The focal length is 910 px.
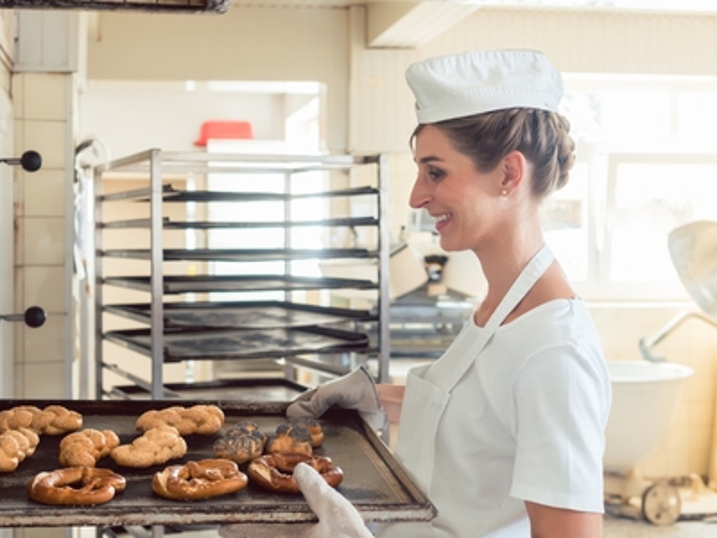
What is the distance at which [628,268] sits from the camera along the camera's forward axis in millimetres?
6134

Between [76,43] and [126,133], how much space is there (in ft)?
13.5

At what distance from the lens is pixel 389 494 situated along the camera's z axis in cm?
135

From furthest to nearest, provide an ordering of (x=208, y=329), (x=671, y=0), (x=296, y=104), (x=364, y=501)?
(x=296, y=104)
(x=671, y=0)
(x=208, y=329)
(x=364, y=501)

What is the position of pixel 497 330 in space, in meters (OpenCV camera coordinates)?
(0.23, 0.10, 1.52)

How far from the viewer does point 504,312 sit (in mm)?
1538

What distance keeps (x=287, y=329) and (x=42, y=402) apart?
168cm

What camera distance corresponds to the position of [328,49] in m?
5.45

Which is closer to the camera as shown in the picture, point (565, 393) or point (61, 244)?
point (565, 393)

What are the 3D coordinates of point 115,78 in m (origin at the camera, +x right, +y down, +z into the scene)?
(-1.41, -1.11, 5.22)

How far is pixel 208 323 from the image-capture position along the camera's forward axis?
324cm

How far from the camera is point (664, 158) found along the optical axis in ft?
20.1

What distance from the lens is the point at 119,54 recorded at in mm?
5206

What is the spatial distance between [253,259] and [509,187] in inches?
70.0

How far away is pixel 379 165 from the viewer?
3226 mm

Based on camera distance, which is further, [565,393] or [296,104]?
[296,104]

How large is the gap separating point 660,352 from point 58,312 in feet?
12.4

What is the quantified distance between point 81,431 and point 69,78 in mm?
2290

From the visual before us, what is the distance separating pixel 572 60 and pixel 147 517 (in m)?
5.04

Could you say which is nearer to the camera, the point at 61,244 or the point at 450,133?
the point at 450,133

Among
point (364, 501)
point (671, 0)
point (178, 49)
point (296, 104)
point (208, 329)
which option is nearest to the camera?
point (364, 501)

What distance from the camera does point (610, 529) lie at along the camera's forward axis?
505cm

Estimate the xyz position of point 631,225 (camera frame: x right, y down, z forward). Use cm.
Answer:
(181, -29, 610)
